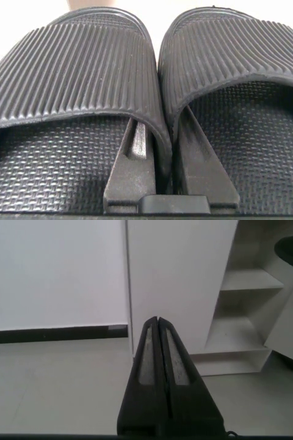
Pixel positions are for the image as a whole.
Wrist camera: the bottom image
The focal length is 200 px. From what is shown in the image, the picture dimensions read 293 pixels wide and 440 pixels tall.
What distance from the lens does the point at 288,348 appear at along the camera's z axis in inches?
22.78

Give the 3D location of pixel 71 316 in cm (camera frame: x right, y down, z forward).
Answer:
(-28.6, -5.2, 73.6)

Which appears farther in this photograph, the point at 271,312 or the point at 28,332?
the point at 28,332

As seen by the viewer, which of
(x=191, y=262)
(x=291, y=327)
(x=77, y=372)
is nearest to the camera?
(x=191, y=262)

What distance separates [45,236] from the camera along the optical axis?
0.582 metres

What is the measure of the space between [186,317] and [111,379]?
13.31 inches

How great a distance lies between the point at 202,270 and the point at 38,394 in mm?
610

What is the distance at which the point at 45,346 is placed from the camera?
76.3 centimetres

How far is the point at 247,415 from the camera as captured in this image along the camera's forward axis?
0.614 meters

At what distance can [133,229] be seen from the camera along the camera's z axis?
37.9cm

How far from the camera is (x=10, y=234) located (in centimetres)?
56.9

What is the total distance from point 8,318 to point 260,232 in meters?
0.905

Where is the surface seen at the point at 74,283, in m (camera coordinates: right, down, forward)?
(-0.246, -0.159, 0.668)

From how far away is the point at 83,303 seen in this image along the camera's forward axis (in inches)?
28.11

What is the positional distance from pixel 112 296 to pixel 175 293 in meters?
0.304

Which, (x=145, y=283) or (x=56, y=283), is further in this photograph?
(x=56, y=283)

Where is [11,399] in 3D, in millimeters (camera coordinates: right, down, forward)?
(-431, 220, 608)

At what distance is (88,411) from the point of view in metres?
0.589

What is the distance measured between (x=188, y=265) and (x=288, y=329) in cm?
35.3

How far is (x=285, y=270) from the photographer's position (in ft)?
1.794

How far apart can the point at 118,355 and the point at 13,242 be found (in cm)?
49.1

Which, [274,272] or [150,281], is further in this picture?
[274,272]

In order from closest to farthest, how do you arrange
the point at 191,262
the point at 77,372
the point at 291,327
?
the point at 191,262, the point at 291,327, the point at 77,372
